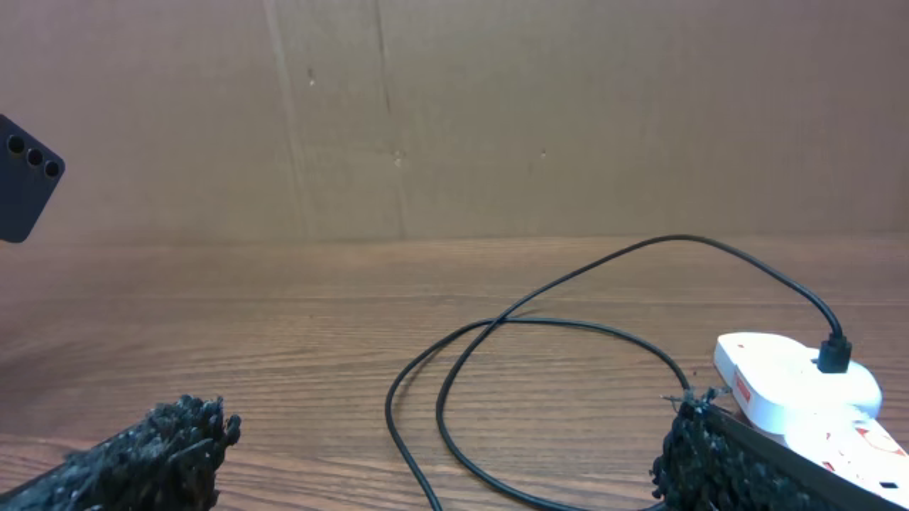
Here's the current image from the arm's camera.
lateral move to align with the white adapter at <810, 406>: 208 millimeters right
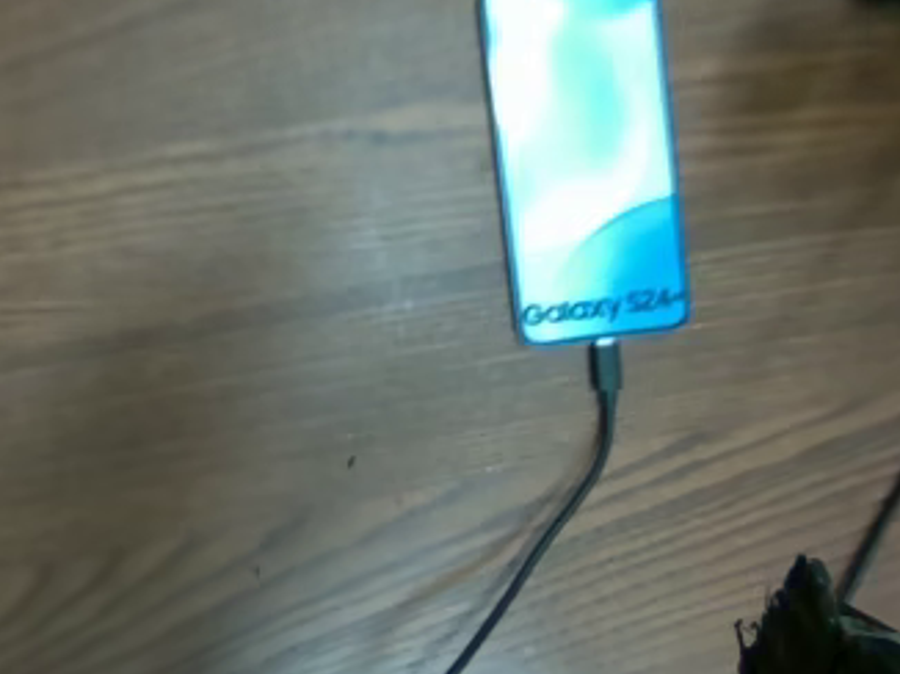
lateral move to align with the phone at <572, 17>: 95 millimeters right
